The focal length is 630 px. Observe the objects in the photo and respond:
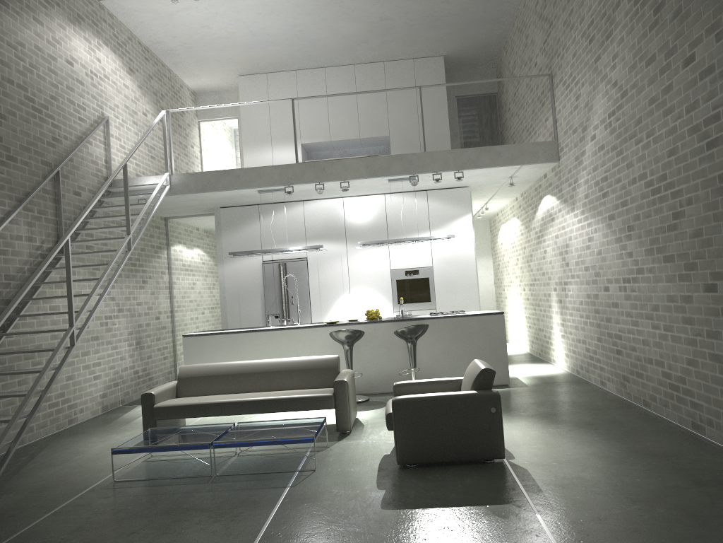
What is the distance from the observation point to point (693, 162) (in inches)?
191

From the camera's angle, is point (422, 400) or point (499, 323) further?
point (499, 323)

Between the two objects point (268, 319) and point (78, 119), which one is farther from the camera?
point (268, 319)

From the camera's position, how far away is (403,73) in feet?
41.4

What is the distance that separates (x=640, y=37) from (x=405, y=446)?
13.8ft

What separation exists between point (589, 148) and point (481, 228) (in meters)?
8.58

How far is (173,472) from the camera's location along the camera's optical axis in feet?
17.0

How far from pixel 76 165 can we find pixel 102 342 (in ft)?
7.91

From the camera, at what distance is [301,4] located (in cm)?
994

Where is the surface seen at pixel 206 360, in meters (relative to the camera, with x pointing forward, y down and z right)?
(8.60, 1.22, -2.13)

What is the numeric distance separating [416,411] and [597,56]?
4.56m

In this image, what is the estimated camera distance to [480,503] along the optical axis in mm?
3905

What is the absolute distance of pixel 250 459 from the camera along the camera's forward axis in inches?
214

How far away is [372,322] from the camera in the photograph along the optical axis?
27.8 feet

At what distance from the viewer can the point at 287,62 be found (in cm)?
1232

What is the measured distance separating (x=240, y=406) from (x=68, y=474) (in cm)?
158

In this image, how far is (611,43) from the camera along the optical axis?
6.43m

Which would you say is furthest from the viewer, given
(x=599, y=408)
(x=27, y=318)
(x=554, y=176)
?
(x=554, y=176)

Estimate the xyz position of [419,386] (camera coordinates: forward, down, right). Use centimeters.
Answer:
(559, 102, 51)

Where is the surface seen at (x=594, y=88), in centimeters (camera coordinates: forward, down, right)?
(707, -206, 263)

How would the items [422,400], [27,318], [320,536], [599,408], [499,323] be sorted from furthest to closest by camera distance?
[499,323] → [27,318] → [599,408] → [422,400] → [320,536]

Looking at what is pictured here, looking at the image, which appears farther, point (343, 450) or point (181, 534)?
point (343, 450)

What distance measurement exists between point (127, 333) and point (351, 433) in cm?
477
